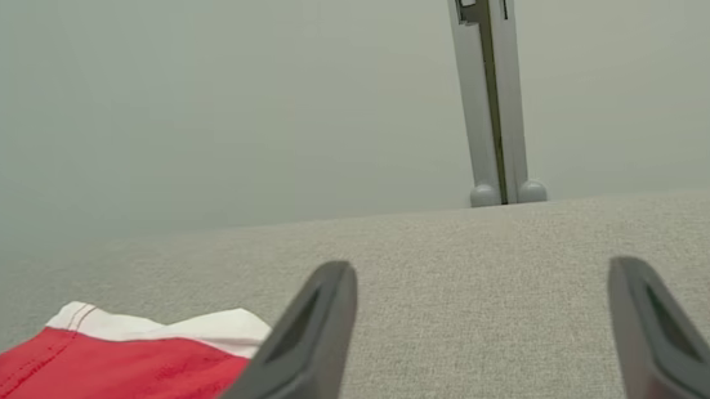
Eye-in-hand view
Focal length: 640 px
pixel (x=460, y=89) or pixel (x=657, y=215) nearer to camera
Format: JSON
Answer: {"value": "pixel (x=657, y=215)"}
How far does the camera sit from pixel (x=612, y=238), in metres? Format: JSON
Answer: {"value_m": 0.428}
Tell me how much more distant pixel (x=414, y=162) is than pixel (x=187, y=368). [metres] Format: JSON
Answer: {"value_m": 0.636}
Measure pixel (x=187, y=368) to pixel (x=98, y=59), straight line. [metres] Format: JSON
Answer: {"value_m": 0.801}
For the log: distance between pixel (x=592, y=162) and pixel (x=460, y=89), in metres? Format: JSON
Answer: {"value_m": 0.208}
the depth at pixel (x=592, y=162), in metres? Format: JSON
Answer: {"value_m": 0.848}
